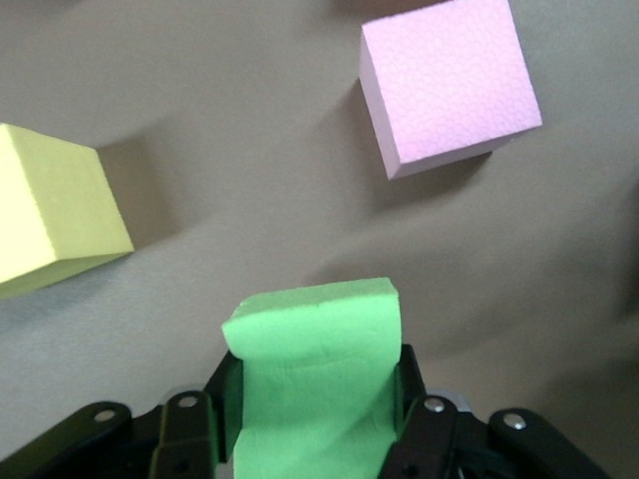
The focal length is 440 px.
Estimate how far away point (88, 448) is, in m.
0.096
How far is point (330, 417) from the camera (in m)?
0.136
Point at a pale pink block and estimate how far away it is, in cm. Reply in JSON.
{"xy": [444, 73], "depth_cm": 17.5}
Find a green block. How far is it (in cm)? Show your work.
Pixel: (317, 349)
Edge pixels: (244, 388), (394, 377)
Size in pixels = sqrt((394 - 244)^2 + (388 - 377)^2) = 150 px
Physical size: about 4.8 cm
Distance = focal length * physical size / size in pixels = 440 * 4.8 / 150 = 14.1 cm
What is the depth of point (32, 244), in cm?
17.2
